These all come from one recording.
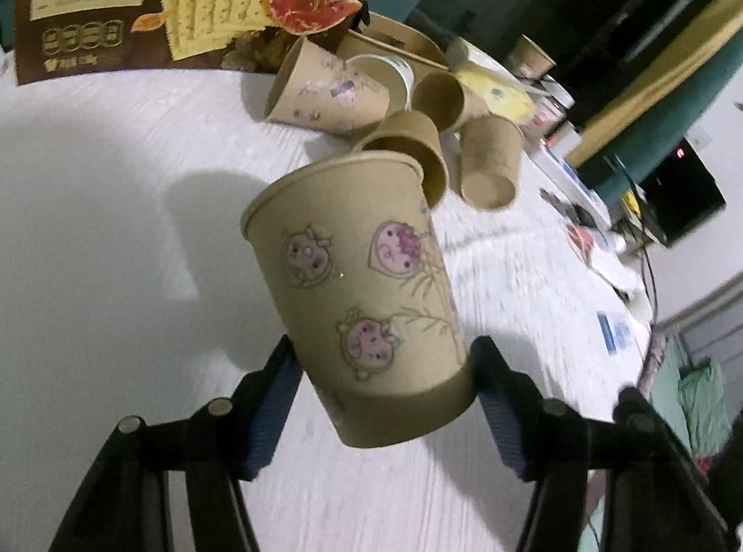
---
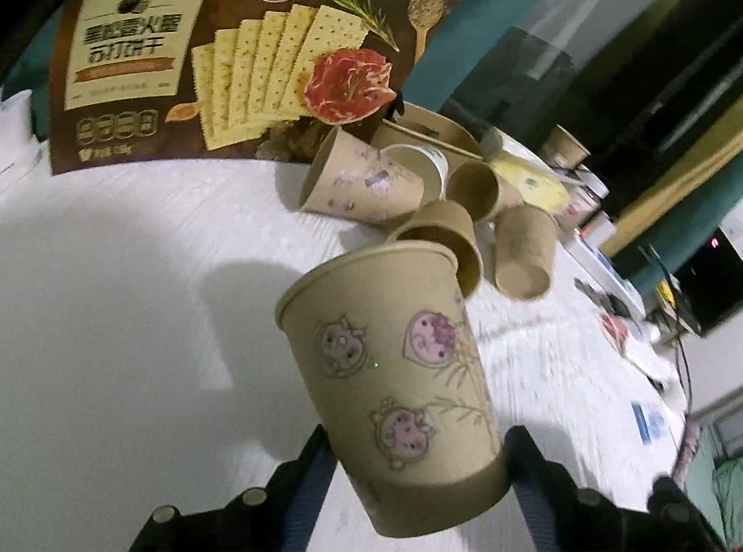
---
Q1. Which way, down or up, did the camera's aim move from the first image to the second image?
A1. up

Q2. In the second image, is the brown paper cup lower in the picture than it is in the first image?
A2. yes

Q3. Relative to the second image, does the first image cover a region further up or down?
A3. down

